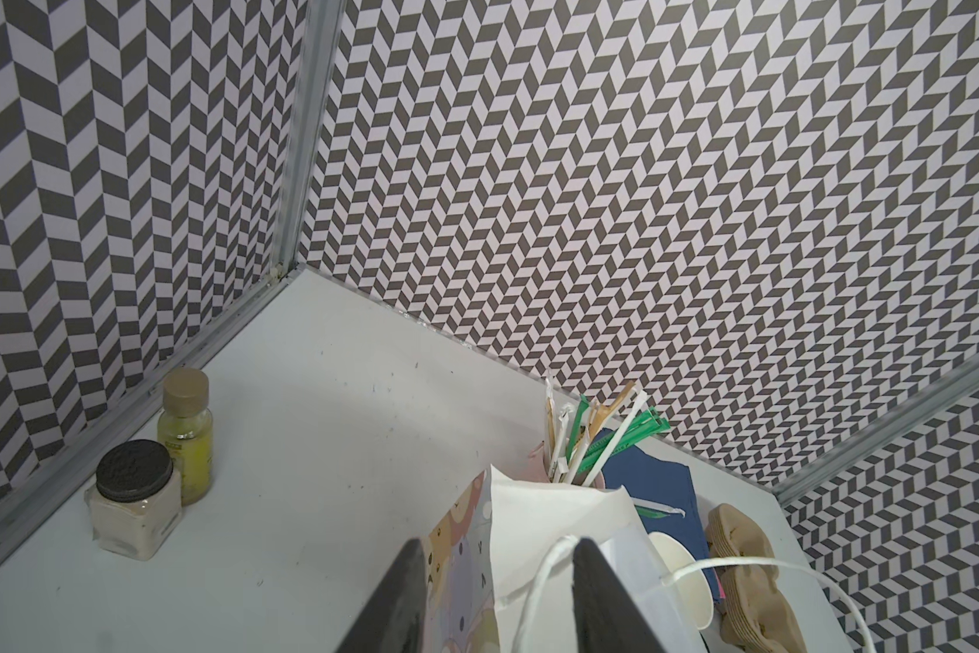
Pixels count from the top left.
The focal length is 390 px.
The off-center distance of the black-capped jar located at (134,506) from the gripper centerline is twenty-six centimetres left.
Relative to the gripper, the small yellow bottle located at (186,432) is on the left.
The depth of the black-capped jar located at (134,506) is twenty-nine centimetres.
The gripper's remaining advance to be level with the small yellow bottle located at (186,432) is nineteen centimetres.
